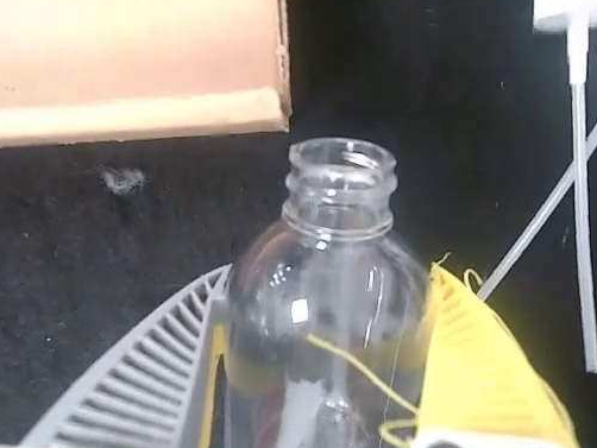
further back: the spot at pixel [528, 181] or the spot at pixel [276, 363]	The spot at pixel [528, 181].
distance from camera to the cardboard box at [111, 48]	17.5 centimetres.
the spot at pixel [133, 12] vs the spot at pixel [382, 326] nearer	The spot at pixel [382, 326].
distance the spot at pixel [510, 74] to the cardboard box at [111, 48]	12.8 centimetres.
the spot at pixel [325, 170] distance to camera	10.7 centimetres.
